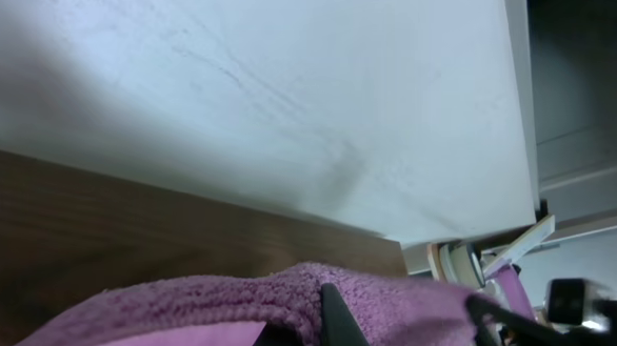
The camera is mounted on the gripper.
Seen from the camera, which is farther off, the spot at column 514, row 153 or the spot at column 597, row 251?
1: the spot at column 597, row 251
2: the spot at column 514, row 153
1
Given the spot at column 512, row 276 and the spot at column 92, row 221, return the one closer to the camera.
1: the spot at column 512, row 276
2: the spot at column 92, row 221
2
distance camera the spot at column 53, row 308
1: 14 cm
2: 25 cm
2
